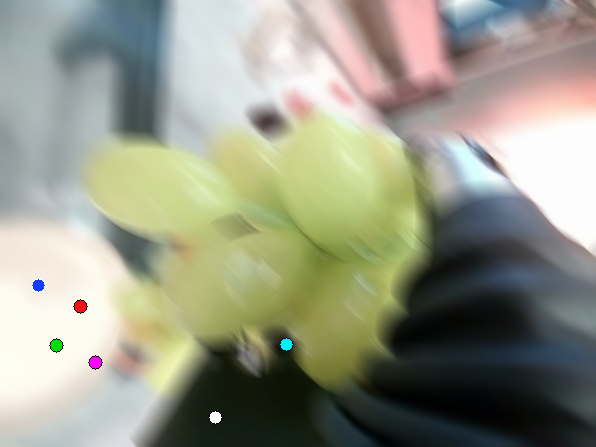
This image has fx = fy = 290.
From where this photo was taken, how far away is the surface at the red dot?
about 13.4 inches
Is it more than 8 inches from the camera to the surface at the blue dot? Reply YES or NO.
YES
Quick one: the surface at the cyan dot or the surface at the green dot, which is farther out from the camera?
the surface at the green dot
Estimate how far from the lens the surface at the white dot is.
about 2.7 inches
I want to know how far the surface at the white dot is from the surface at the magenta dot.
about 14.8 inches
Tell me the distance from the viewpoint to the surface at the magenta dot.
about 13.4 inches
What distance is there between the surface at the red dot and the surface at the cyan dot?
about 13.4 inches
